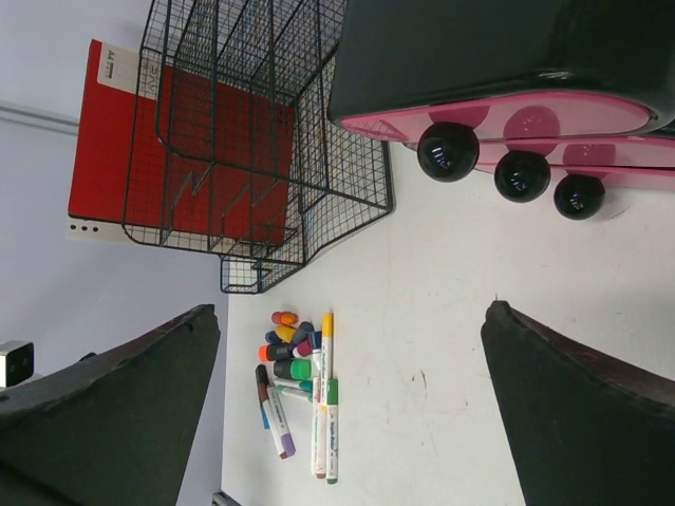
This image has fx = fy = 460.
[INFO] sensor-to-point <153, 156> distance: 25.2 inches
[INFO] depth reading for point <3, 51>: 27.4 inches
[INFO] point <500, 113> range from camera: 7.3 inches
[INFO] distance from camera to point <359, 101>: 9.4 inches
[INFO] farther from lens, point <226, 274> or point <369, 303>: point <226, 274>
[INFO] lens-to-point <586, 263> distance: 12.2 inches
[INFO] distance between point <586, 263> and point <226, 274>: 32.1 inches
